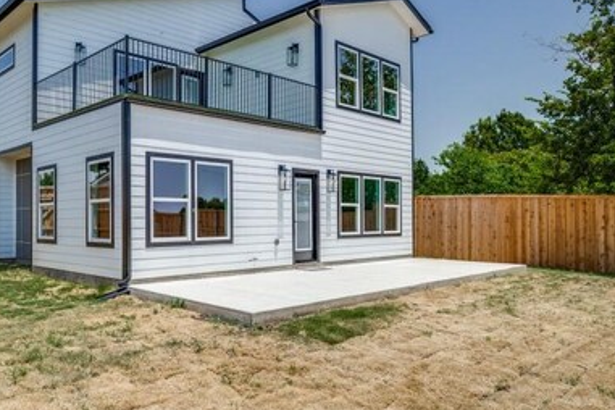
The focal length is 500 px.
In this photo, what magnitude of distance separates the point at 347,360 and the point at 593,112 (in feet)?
48.8

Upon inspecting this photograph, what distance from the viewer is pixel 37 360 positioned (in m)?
4.30

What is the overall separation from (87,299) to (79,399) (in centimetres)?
445

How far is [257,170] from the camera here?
10.8 metres

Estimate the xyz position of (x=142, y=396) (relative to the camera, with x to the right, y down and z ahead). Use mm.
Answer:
(-1266, 1468, 3678)

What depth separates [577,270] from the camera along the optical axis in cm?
1395

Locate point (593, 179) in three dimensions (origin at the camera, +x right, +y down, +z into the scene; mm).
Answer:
(9073, -781, 18127)

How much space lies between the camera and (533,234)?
14450mm

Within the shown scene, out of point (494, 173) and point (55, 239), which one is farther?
point (494, 173)

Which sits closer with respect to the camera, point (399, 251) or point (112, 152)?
point (112, 152)

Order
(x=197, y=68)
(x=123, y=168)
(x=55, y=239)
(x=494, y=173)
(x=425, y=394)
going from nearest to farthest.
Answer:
(x=425, y=394) → (x=123, y=168) → (x=55, y=239) → (x=197, y=68) → (x=494, y=173)

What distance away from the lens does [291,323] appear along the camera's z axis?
6.30m

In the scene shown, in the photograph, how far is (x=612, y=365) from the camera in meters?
5.37

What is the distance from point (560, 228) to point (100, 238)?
11569 millimetres

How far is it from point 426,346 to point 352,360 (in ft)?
3.66

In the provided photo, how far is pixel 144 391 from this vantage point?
3.78 metres

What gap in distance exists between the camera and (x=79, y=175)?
9.45m

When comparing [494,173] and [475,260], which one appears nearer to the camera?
[475,260]

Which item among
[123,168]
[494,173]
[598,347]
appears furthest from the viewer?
[494,173]

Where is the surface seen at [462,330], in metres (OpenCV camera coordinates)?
(1.85, 1.55, 6.55)

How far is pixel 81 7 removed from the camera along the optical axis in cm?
1156

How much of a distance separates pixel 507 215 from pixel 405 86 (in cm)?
453

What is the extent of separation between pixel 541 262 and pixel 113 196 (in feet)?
36.7
